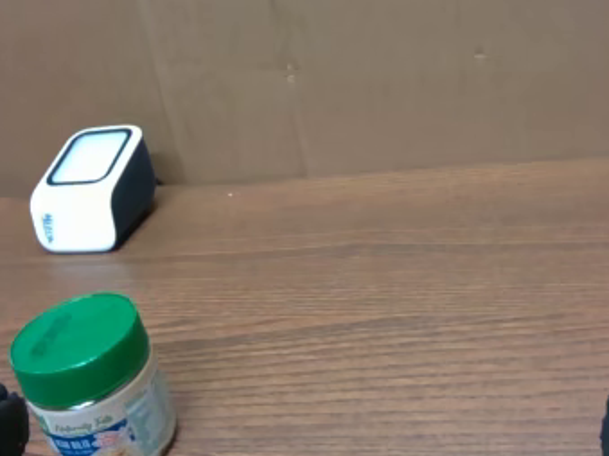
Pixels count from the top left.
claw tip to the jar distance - 221 mm.
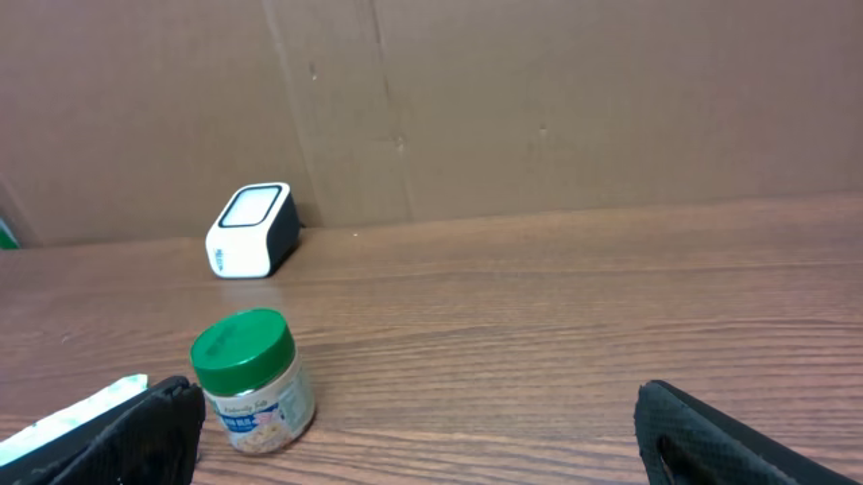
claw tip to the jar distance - 222 mm.
